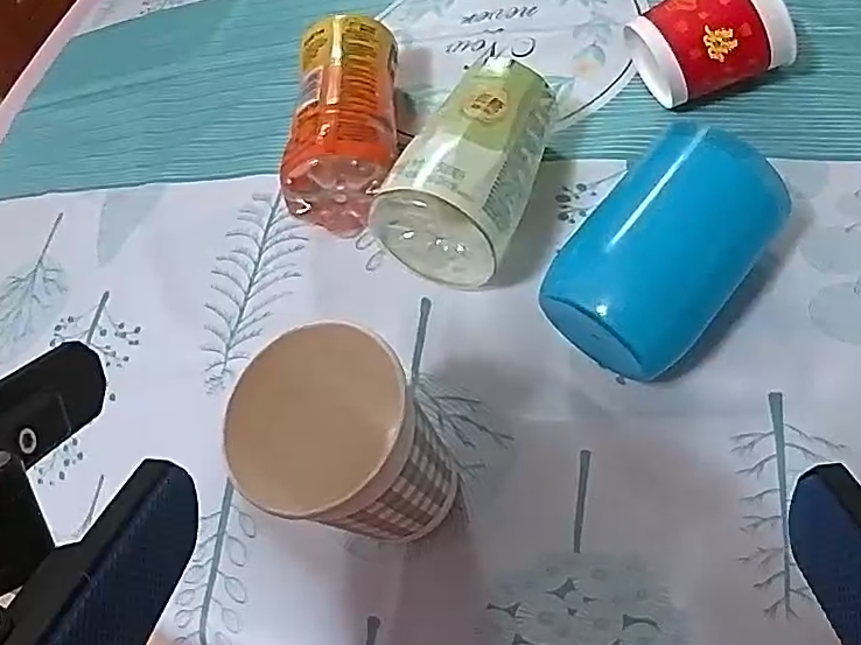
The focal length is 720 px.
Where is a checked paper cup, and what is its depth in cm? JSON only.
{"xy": [336, 447], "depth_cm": 23.1}
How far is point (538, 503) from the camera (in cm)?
29.2
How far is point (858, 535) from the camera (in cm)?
8.8
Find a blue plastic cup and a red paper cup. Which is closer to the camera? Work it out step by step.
Blue plastic cup: pixel (663, 249), depth ≈ 28.1 cm
Red paper cup: pixel (709, 29), depth ≈ 35.4 cm
Depths: 28.1 < 35.4
Closer to the camera: blue plastic cup
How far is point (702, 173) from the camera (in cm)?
29.0
